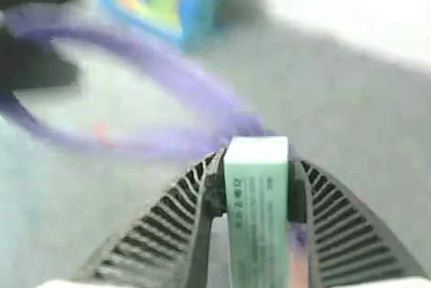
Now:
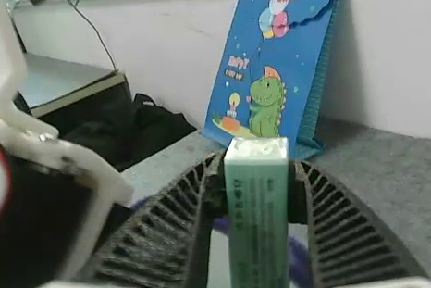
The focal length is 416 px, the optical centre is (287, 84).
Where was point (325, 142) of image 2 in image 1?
[224, 24]
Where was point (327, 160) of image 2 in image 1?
[225, 41]
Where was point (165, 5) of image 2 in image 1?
out of view
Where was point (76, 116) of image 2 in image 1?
out of view
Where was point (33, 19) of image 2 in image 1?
out of view
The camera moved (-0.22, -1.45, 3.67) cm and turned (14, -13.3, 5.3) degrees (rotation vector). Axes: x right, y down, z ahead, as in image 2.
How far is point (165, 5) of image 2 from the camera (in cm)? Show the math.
Match in image 1: out of view, so can't triangulate
Estimated depth ≈ 85.2 cm
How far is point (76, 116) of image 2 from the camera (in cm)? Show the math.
Match in image 1: out of view, so can't triangulate
Estimated depth ≈ 112.1 cm
